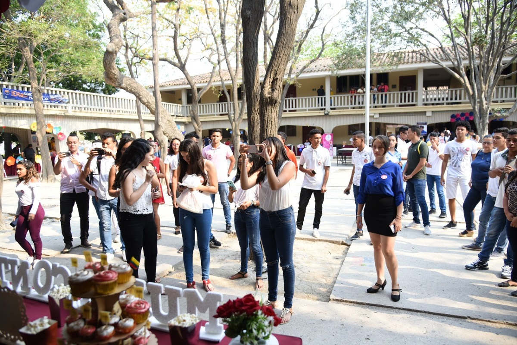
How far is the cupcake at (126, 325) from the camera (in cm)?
150.6
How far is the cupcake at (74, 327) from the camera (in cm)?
148.1
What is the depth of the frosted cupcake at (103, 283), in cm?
148.4
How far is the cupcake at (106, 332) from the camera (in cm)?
144.6
